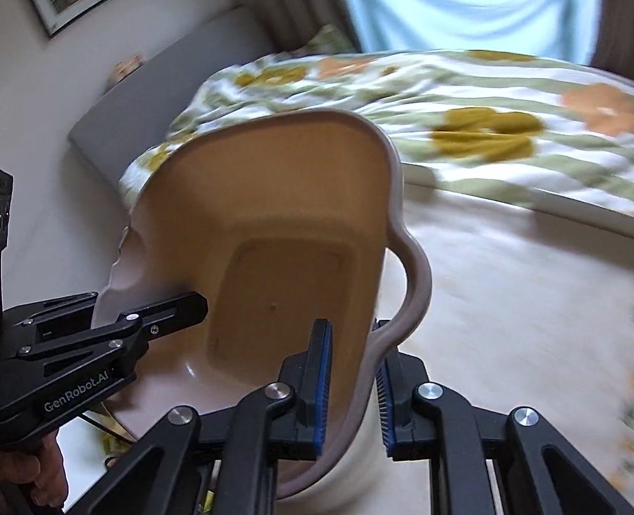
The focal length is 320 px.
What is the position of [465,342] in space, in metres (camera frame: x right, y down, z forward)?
(0.125, 0.073, 0.242)

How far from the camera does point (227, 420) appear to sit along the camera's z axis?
73 millimetres

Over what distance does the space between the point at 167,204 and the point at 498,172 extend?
590 mm

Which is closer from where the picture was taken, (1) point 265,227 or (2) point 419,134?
(1) point 265,227

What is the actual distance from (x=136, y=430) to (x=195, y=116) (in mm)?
1125

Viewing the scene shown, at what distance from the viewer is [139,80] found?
934 millimetres

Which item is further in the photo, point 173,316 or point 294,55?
point 294,55

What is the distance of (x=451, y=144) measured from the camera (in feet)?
2.10

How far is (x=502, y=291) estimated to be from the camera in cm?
25.3

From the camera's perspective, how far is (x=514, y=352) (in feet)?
0.72

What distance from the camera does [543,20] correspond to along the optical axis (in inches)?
29.30

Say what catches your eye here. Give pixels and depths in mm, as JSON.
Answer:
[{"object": "floral cloth", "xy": [530, 311], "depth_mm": 232}, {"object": "bed", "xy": [504, 126], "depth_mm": 614}, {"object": "basin", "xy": [272, 250], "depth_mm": 174}]

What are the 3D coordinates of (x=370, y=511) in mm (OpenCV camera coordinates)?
(35, 199, 185)

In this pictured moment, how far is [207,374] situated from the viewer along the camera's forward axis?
0.17 metres

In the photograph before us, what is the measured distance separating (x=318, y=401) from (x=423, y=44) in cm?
156.3

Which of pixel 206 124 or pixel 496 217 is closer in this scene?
pixel 496 217

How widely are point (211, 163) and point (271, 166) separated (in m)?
0.03

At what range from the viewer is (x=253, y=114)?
0.94m
